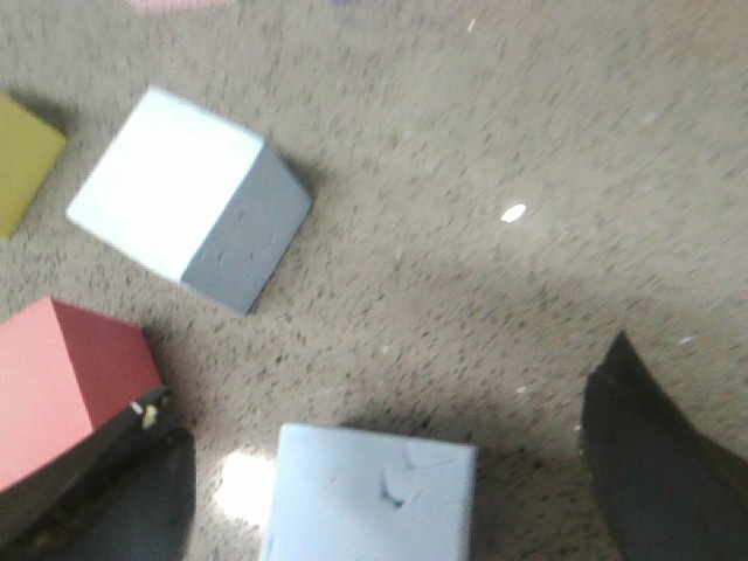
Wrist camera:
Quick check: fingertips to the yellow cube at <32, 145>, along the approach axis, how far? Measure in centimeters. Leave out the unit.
19.4

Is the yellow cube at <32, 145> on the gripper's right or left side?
left

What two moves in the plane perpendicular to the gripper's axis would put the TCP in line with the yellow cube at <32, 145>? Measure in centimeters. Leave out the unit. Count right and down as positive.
-17.4, -2.6

